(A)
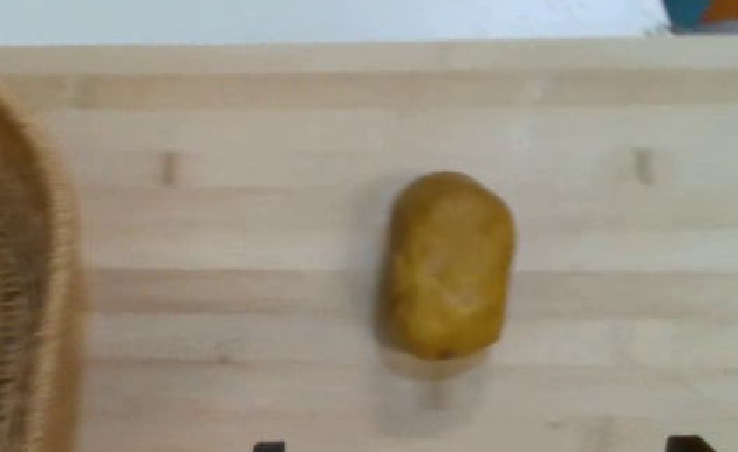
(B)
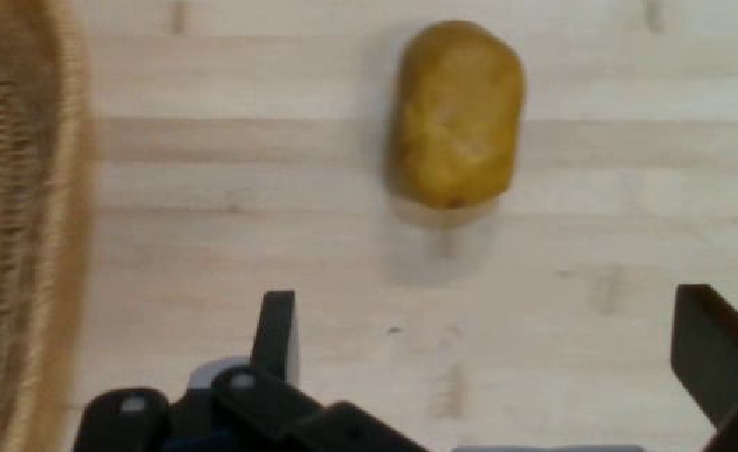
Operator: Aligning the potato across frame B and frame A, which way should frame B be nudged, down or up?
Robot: down
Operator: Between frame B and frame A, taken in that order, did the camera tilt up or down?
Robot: up
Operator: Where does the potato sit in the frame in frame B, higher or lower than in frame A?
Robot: higher
